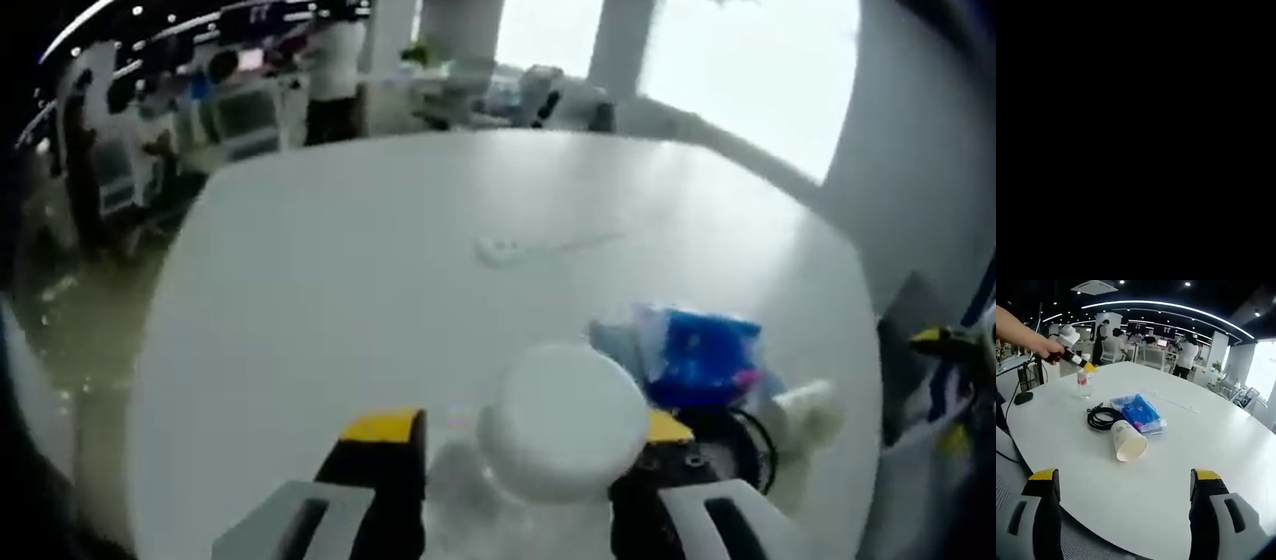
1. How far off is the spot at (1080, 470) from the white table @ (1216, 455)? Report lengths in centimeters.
40
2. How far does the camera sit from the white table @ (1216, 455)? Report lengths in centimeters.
33
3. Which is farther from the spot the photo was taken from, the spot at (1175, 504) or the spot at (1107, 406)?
spot at (1107, 406)
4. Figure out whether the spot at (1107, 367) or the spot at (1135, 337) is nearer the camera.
spot at (1107, 367)
